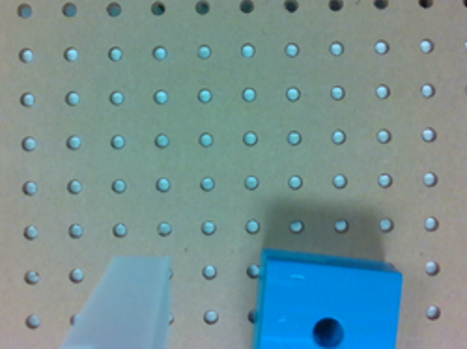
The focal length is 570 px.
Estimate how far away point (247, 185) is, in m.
0.322
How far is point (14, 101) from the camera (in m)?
0.321
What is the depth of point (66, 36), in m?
0.320
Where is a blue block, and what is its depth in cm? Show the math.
Pixel: (320, 301)
Endpoints: (257, 298), (399, 312)
Apparent size = √((399 − 257)² + (312 − 298)²) = 143 px
True size ≈ 7.1 cm
Distance = focal length × true size / apparent size = 570 × 7.1 / 143 = 28.3 cm
